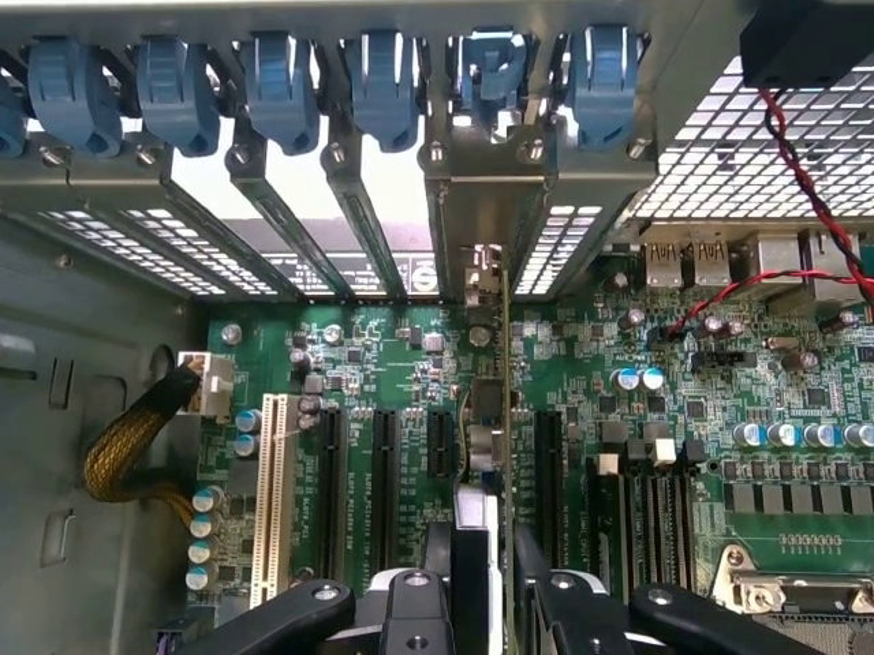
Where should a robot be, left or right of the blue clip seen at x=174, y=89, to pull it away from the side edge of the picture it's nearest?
right
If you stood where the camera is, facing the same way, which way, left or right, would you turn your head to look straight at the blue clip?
left
